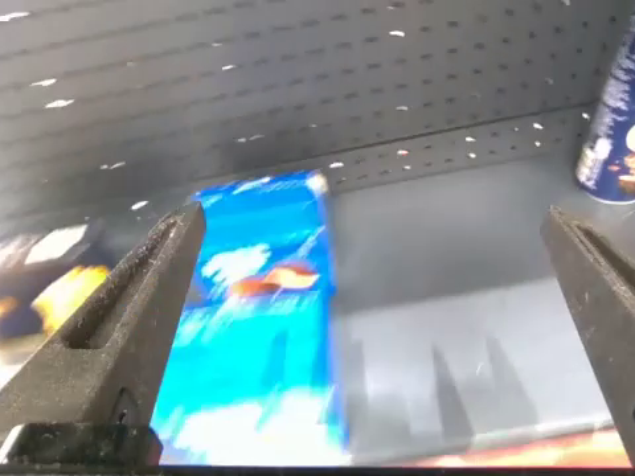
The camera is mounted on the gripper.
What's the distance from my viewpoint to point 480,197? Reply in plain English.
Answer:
Seen from the camera, point 480,197 lies at a depth of 43.9 cm.
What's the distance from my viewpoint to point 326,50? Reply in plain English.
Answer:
Seen from the camera, point 326,50 lies at a depth of 36.8 cm.
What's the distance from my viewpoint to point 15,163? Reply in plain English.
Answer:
Seen from the camera, point 15,163 lies at a depth of 40.5 cm.
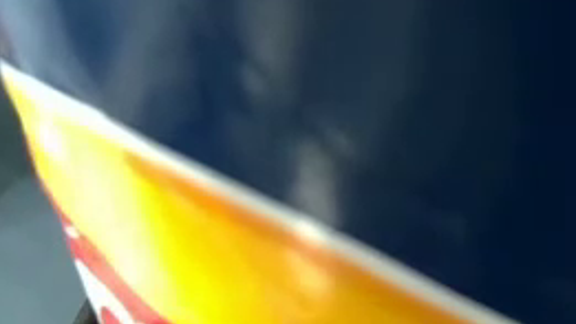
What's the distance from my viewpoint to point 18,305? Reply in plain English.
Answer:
Seen from the camera, point 18,305 lies at a depth of 35.1 cm.
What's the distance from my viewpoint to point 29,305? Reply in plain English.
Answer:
Seen from the camera, point 29,305 lies at a depth of 35.2 cm.
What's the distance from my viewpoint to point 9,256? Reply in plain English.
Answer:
Seen from the camera, point 9,256 lies at a depth of 37.0 cm.
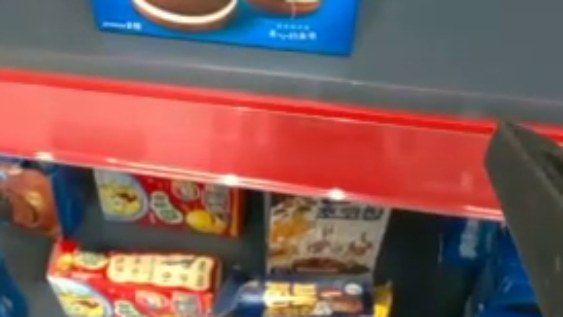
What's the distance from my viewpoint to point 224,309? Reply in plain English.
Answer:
Seen from the camera, point 224,309 lies at a depth of 46.8 cm.
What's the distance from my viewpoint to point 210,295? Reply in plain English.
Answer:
Seen from the camera, point 210,295 lies at a depth of 54.8 cm.
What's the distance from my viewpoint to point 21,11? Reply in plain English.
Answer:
Seen from the camera, point 21,11 lies at a depth of 26.5 cm.
